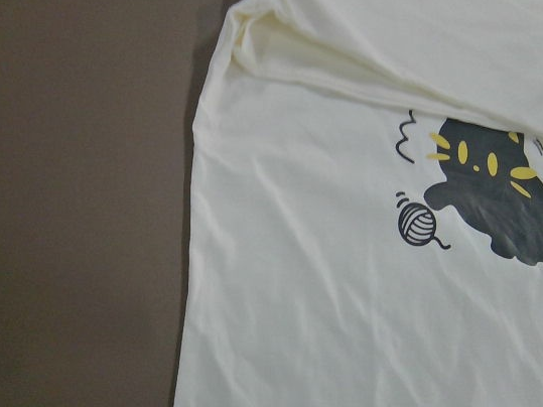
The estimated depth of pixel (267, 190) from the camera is 29 centimeters.
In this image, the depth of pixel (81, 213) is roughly 24 centimeters.
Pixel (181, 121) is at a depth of 28 centimeters.
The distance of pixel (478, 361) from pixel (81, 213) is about 27 centimeters.
